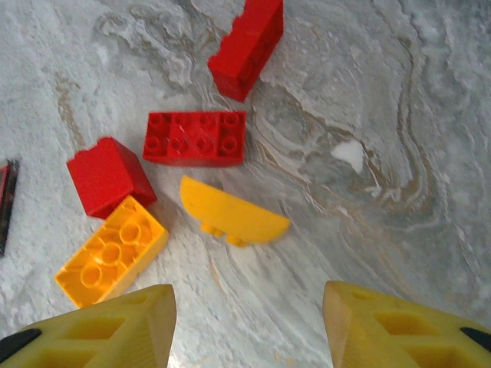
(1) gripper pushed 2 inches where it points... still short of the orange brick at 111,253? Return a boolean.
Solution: true
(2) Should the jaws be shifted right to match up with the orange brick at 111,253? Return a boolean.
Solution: false
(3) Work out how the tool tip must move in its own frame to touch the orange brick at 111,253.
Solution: 3.1 inches left; 1.5 inches down; 2.8 inches forward
